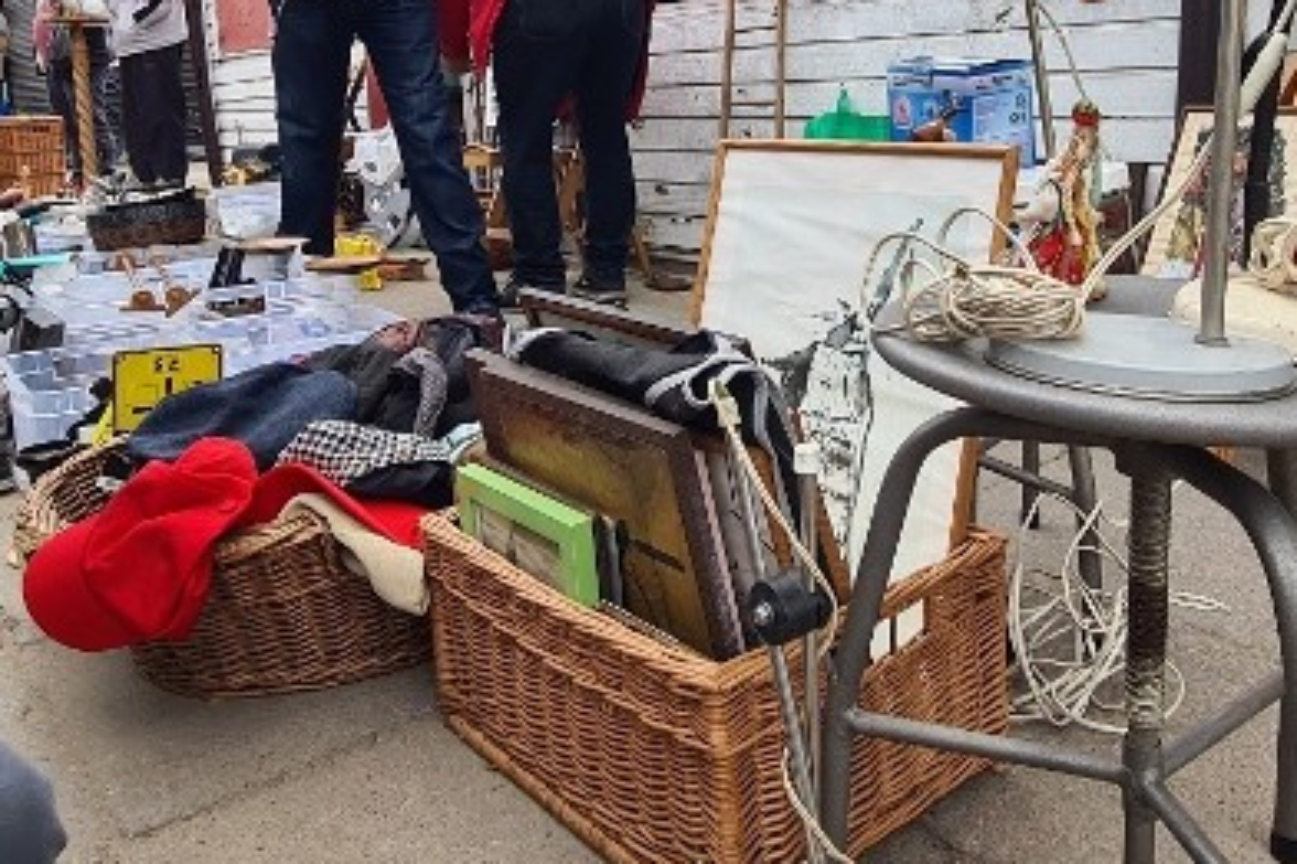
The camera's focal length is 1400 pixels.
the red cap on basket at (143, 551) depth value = 1051 millimeters
